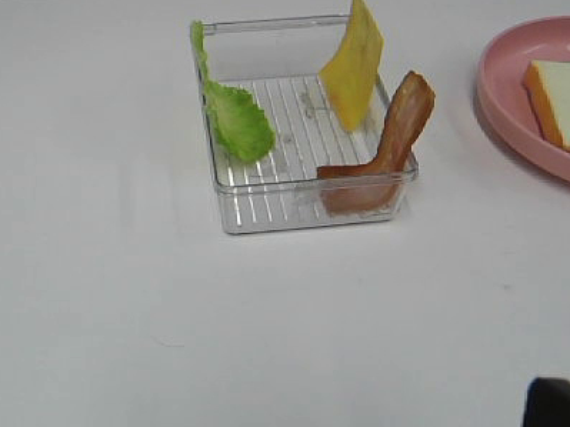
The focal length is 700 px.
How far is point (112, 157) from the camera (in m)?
0.53
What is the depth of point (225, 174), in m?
0.52
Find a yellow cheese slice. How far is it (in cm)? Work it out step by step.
Location: (347, 77)
Edge pixels: (337, 114), (366, 4)
Apparent size = sqrt((366 - 337)**2 + (114 - 4)**2) = 114 px
Physical size ~ 8.5 cm
Depth = focal length * physical size / apparent size = 700 * 8.5 / 114 = 52.2 cm
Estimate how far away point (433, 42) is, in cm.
63.3
